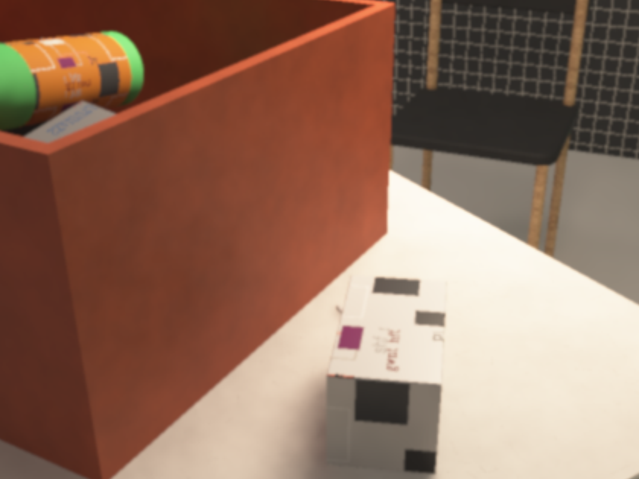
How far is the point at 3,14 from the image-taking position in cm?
98.1

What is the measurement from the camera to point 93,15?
915mm

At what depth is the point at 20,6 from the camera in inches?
37.91

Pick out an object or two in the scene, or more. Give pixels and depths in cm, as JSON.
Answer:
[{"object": "box", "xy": [387, 376], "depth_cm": 52.3}, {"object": "bottle", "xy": [28, 81], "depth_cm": 65.2}]

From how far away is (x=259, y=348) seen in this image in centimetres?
67.6

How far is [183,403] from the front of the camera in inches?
23.69

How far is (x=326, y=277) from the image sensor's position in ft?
2.473

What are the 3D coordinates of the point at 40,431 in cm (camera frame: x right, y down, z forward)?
(-17.6, 12.1, 55.4)

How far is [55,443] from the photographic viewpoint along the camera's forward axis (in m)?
0.551

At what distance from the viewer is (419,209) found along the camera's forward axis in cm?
90.0
